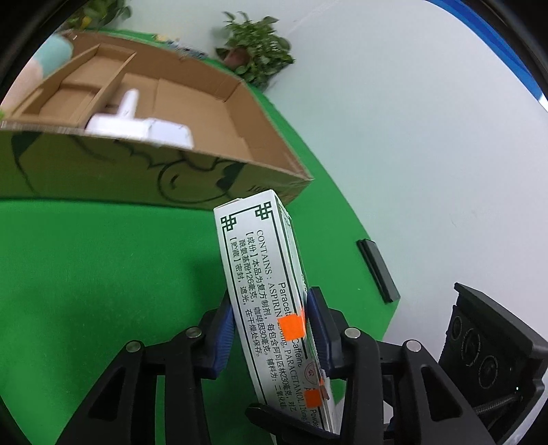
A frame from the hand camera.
1. Depth estimate for the small black bar, please. Reply in plain English.
It's 40.9 cm away.
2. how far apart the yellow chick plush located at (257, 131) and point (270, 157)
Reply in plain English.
I can't tell, because I don't see any yellow chick plush.
